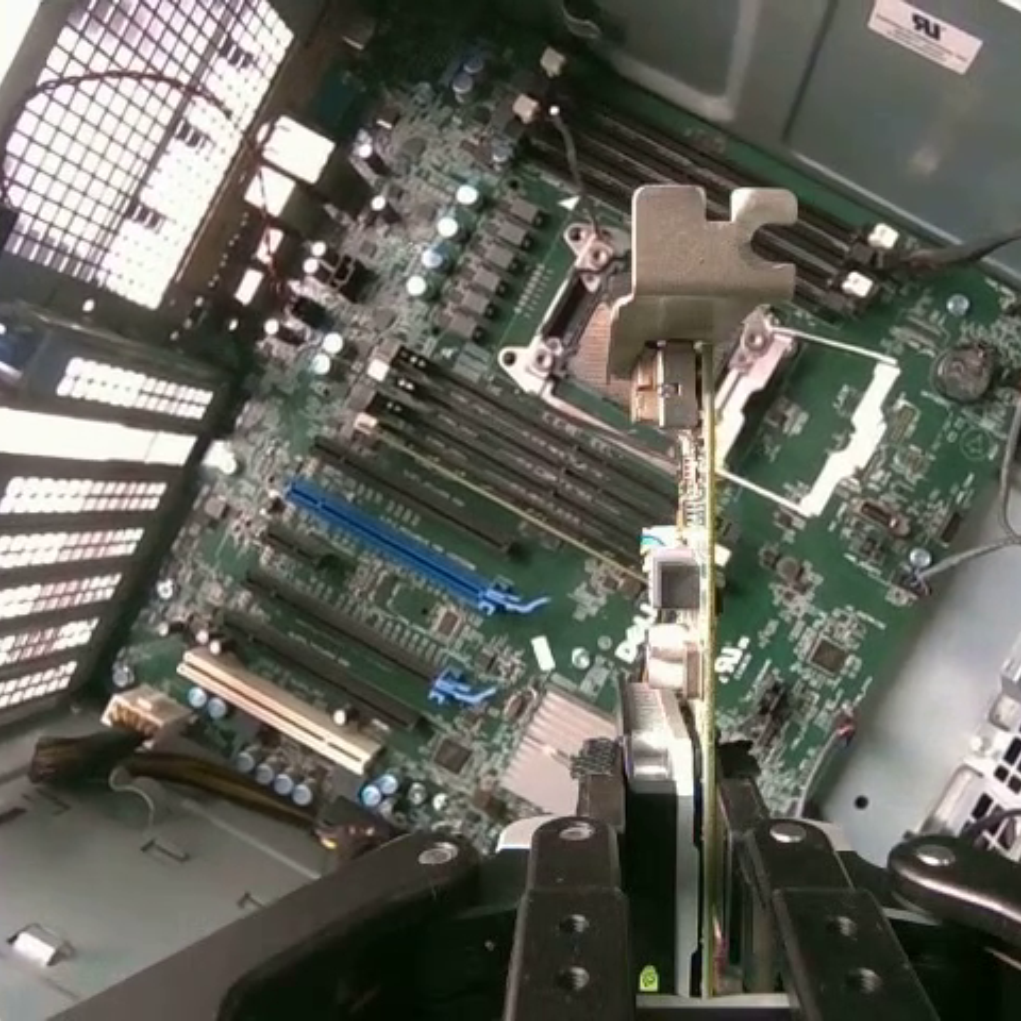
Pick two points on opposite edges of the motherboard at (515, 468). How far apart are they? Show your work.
True size: about 28.9 cm
Endpoints: (260, 347), (901, 653)
Size in the image = sqrt((901 - 260)^2 + (653 - 347)^2) = 710 px
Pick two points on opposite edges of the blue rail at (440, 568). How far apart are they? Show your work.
True size: about 10.9 cm
Endpoints: (288, 493), (528, 612)
Size in the image = sqrt((528 - 288)^2 + (612 - 493)^2) = 268 px
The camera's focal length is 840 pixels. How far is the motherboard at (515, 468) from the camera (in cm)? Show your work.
Distance from the camera = focal length * true size / size in the image = 840 * 28.9 / 710 = 34.2 cm
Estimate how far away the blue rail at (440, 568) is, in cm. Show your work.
Distance from the camera = focal length * true size / size in the image = 840 * 10.9 / 268 = 34.2 cm
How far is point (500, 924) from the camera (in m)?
0.10
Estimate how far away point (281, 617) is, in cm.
34.4
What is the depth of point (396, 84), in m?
0.34
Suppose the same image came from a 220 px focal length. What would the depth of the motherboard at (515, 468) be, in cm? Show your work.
Distance from the camera = focal length * true size / size in the image = 220 * 28.9 / 710 = 9.0 cm
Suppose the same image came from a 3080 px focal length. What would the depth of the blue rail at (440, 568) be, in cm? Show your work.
Distance from the camera = focal length * true size / size in the image = 3080 * 10.9 / 268 = 125.3 cm
